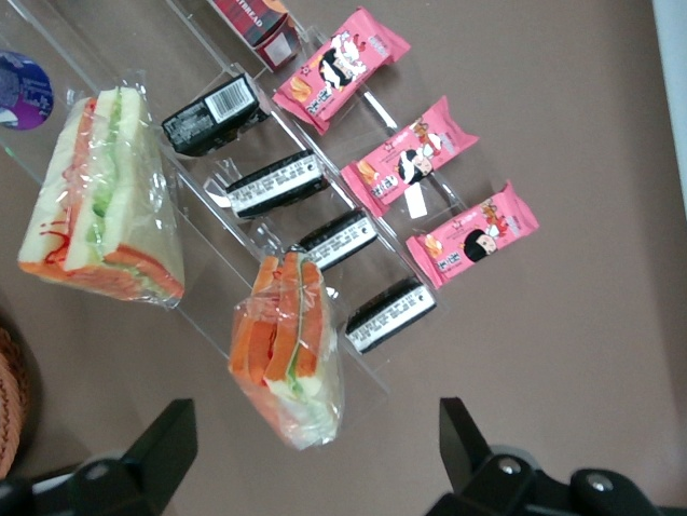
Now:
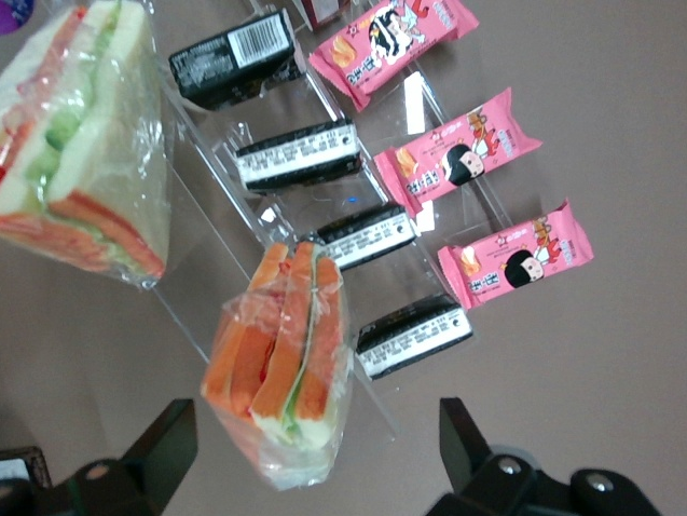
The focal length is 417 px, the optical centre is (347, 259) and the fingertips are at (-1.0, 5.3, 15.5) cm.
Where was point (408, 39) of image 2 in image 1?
[352, 70]
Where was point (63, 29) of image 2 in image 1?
[82, 122]
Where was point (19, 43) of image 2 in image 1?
[53, 139]
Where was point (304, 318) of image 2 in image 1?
[295, 311]
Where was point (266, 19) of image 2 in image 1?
[233, 83]
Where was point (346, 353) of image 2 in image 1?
[330, 333]
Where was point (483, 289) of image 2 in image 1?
[448, 267]
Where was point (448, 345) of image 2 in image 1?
[418, 317]
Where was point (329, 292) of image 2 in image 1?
[313, 288]
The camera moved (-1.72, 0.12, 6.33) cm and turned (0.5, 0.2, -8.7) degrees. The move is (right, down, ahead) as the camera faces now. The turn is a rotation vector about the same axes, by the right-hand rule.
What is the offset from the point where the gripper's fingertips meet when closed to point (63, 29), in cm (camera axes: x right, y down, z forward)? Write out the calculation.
Match in image 1: (82, 122)
Lens distortion: small
Corrected for the turn = (82, 122) rotated by (-0.5, -0.2, 8.7) degrees = (104, 87)
Parallax in y = 87 − 29 = 58 px
Pixels from centre = 87 − 259 = -172 px
Depth = (focal length × move down − pixels from centre × move ahead) / parallax = (417 × 0.12 − (-172) × 6.33) / 58 = (50.04 − (-1088.76)) / 58 = 1138.8 / 58 = 19.6 cm
Right of the camera ≈ -13.5 cm
Down from the camera ≈ -10.9 cm
Offset = (right, down, depth) − fingertips = (-13.5, -10.9, 19.6) − (-1.0, 5.3, 15.5) = (-12.5, -16.2, 4.1) cm
Between the fingers? no
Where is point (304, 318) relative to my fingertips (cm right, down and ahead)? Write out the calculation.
Match in image 1: (295, 311)
Lens distortion: small
Corrected for the turn = (295, 311) rotated by (-0.5, -0.2, 8.7) degrees = (286, 306)
Parallax in x = 286 − 304 = -18 px
Pixels from centre = 286 − 347 = -61 px
Depth = (focal length × move right − pixels from centre × move ahead) / parallax = (417 × (-1.72) − (-61) × 6.33) / (-18) = (-717.24 − (-386.13)) / (-18) = -331.11 / (-18) = 18.4 cm
Right of the camera = (x − centre x) × depth / focal length = (304 − 347) × 18.4 / 417 = -1.9 cm
Down from the camera = (y − centre y) × depth / focal length = (318 − 259) × 18.4 / 417 = 2.6 cm
Offset = (right, down, depth) − fingertips = (-1.9, 2.6, 18.4) − (-1.0, 5.3, 15.5) = (-0.9, -2.7, 2.9) cm
Between the fingers? no
